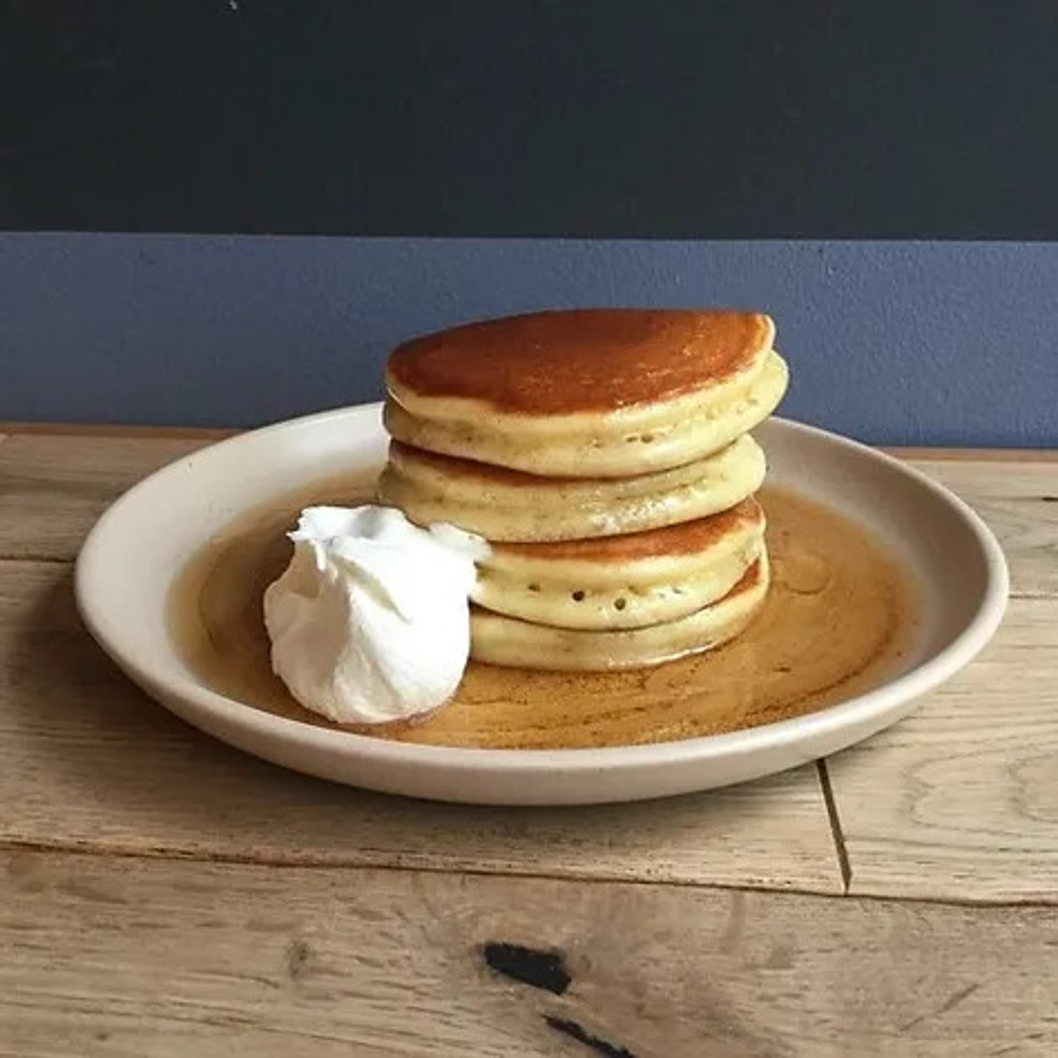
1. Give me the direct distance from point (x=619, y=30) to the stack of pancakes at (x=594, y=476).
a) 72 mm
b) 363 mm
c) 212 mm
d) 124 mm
c)
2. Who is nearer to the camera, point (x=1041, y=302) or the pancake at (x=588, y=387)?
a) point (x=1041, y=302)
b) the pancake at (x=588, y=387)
b)
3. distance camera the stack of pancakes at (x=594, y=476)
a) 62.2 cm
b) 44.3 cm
a)
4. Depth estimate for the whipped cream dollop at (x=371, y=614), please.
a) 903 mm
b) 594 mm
b)
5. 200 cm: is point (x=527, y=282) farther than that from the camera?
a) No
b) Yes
a)
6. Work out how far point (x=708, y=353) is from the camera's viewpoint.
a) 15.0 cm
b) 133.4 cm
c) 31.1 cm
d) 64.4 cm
d)
